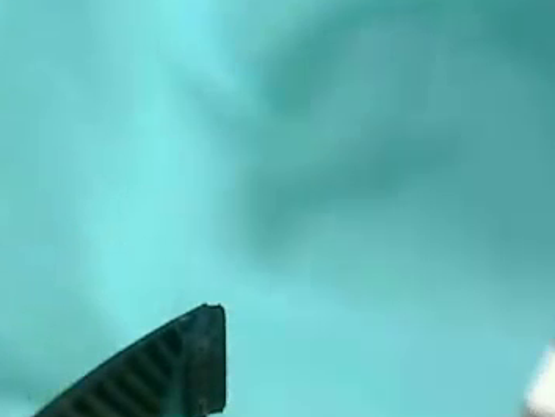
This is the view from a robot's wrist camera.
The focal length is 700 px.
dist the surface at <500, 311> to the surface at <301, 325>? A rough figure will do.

Approximately 45 mm.

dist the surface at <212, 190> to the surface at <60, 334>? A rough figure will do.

Approximately 53 mm.

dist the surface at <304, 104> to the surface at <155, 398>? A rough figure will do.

Approximately 75 mm.

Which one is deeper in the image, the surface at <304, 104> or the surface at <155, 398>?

The surface at <304, 104>.

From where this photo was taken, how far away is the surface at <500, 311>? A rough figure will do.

Approximately 156 mm.

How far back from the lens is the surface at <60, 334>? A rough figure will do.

Approximately 174 mm.

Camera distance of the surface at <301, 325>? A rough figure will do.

Approximately 164 mm.

